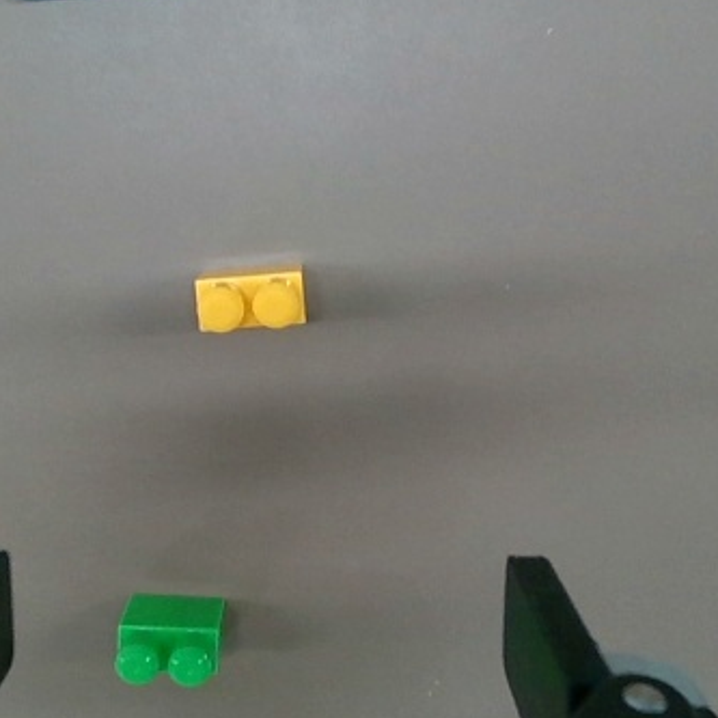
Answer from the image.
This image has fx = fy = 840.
In pixel coordinates where y counts downward from the top row, which of the green two-stud brick at (173, 634) or the yellow block at (251, 302) has the larger y value?
Answer: the green two-stud brick
Which half of the picture (right or left) would you mask so that the yellow block at (251, 302) stays visible?
Answer: right
